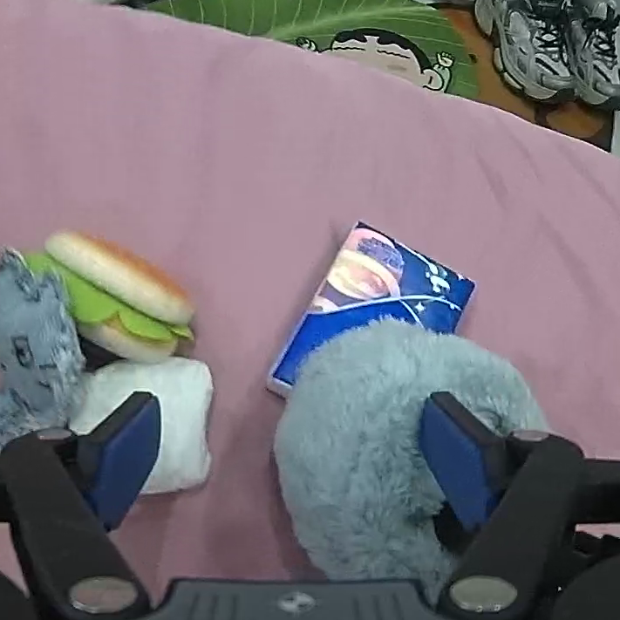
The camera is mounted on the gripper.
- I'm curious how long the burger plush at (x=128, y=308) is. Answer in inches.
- 2.2 in.
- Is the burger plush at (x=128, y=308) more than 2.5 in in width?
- No.
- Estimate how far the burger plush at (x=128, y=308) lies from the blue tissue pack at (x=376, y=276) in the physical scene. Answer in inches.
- 3.4 in.
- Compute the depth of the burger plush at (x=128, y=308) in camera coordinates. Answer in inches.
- 7.4 in.
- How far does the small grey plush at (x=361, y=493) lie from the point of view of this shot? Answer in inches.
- 5.5 in.
